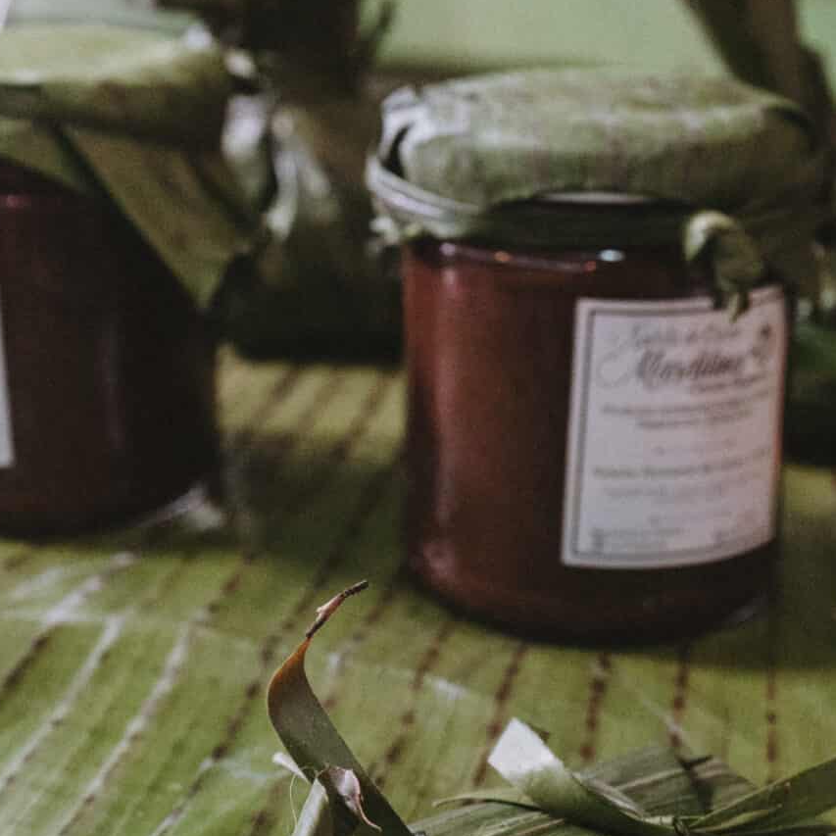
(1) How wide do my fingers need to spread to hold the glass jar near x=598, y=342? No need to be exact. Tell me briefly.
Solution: I'd say 0.07 m.
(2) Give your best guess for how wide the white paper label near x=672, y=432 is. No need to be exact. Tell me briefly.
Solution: My estimate is 0.04 m.
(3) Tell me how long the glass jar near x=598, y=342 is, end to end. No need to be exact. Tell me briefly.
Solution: It measures roughly 0.11 m.
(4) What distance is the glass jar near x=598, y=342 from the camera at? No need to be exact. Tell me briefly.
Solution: It's roughly 0.43 m from the lens.
